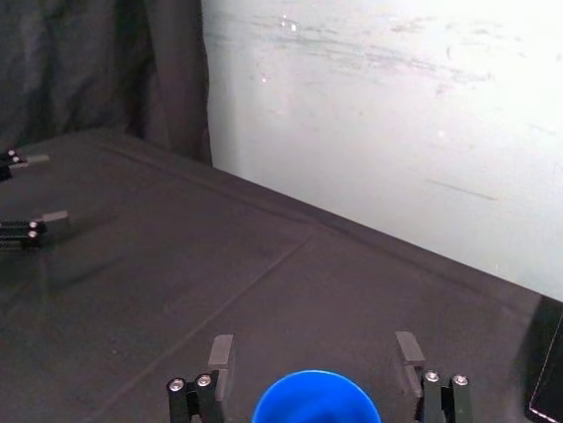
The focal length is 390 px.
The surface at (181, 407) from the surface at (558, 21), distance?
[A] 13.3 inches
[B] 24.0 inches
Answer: [B] 24.0 inches
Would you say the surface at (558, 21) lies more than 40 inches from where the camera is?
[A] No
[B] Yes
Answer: [A] No
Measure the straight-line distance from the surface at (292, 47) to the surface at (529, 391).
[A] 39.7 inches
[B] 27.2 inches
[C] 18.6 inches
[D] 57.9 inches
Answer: [B] 27.2 inches
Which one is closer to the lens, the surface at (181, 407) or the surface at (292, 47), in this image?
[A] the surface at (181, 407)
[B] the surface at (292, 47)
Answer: [A] the surface at (181, 407)
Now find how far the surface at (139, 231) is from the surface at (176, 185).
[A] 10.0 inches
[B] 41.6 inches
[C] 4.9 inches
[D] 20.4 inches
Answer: [C] 4.9 inches
